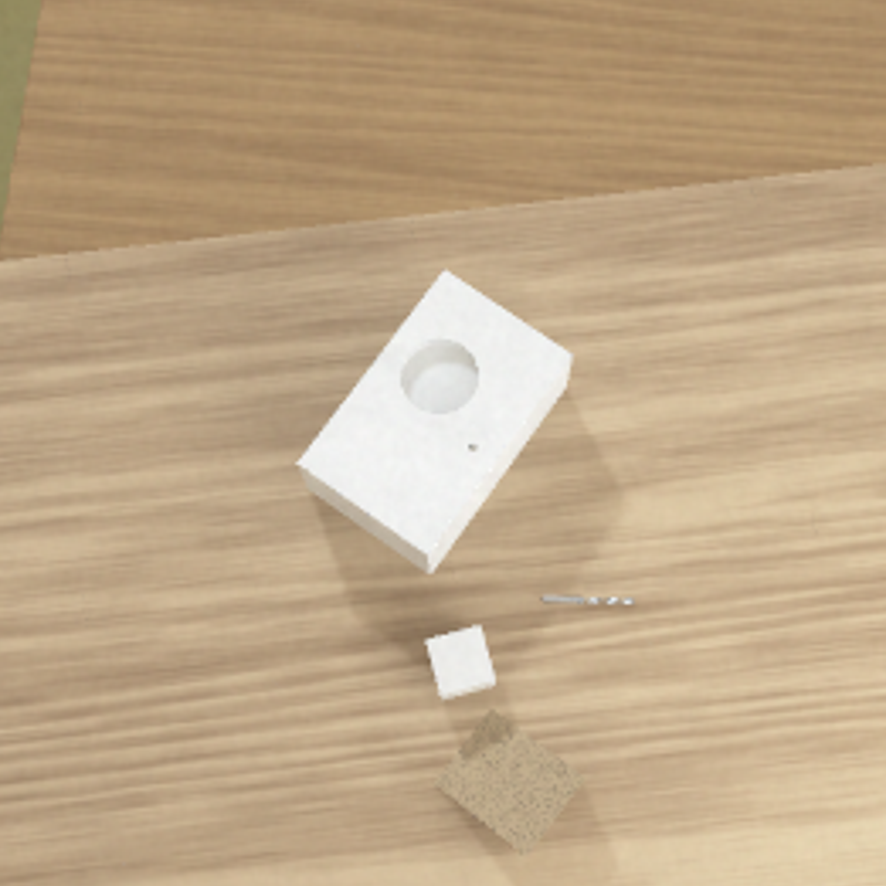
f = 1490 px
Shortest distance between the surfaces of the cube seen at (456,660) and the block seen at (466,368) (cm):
4
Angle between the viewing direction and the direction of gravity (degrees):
15
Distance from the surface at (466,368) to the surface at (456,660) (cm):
16
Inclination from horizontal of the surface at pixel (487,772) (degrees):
29
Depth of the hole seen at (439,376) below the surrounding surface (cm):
1
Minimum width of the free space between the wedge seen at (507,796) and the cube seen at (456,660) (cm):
1
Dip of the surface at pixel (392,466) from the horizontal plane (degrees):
0
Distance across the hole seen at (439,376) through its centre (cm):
4
